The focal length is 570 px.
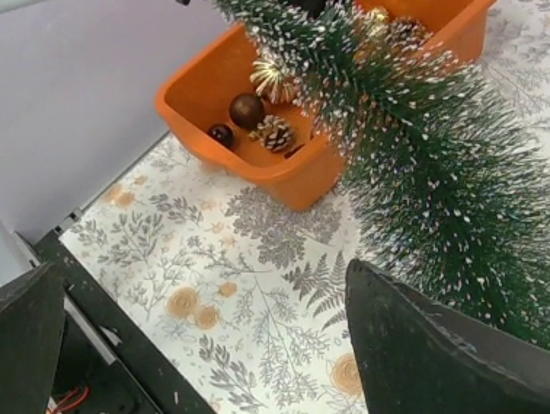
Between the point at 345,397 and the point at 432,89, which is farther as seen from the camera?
the point at 345,397

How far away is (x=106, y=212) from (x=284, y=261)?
30.0 cm

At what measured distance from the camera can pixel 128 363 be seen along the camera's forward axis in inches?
24.41

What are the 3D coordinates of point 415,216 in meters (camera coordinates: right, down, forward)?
(0.066, 0.004, 0.280)

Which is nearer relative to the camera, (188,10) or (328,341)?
(328,341)

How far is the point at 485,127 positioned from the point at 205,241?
1.556 ft

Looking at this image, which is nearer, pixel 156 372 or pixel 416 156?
pixel 416 156

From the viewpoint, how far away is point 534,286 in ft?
0.953

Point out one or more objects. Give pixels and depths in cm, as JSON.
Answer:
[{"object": "tree", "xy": [448, 185], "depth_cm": 26.6}]

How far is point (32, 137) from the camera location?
0.799 metres

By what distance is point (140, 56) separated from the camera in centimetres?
86.4

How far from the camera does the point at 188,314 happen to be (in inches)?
24.91

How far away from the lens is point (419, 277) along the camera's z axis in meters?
0.303

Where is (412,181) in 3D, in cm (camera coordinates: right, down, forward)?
(6.2, -1.2, 26.8)

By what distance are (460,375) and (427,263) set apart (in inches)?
8.47

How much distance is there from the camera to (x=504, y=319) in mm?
298

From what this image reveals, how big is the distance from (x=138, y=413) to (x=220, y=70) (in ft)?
1.467

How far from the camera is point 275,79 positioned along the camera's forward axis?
74.8 centimetres
